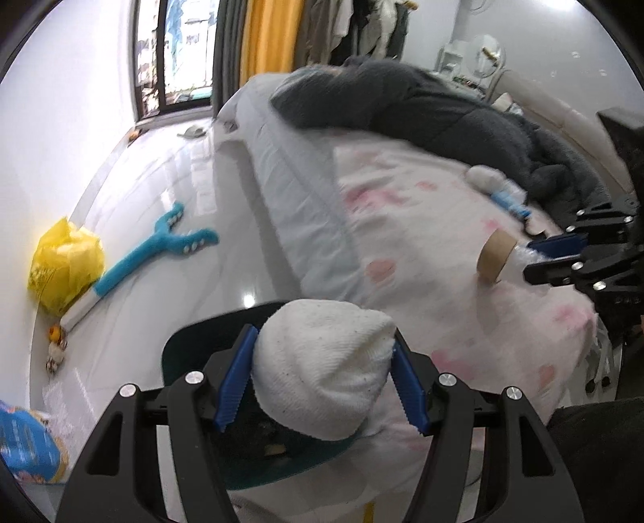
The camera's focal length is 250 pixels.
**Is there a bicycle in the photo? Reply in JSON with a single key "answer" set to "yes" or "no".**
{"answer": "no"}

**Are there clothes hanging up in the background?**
Yes, some clothes are hanging near the top of the photo.

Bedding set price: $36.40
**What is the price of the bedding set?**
$36.40

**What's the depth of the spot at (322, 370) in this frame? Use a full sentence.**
Relative to the camera, the spot at (322, 370) sits at a depth of 76 mm.

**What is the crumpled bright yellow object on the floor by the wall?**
It looks like a yellow plastic bag.

